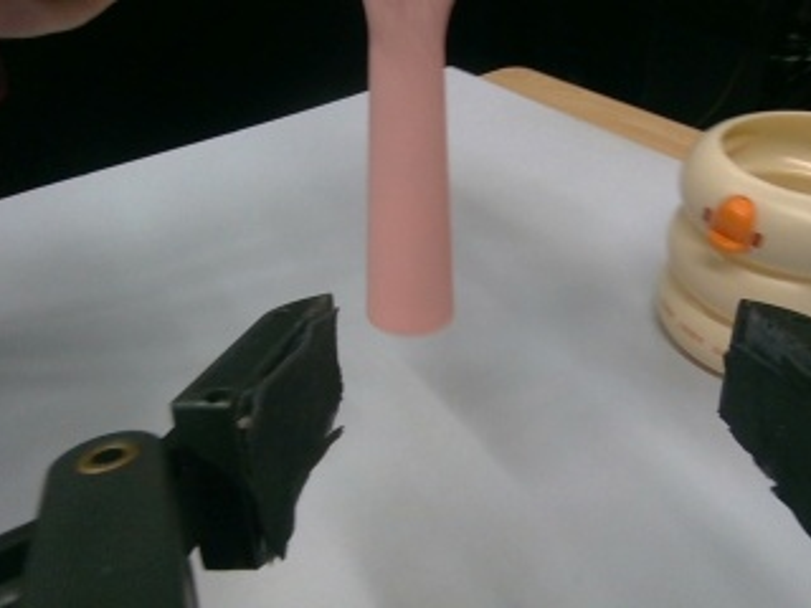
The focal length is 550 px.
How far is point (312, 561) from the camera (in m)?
0.208
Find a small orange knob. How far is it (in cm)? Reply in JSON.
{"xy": [731, 221], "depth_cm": 21.0}
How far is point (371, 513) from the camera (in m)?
0.221
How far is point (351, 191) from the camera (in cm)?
41.4
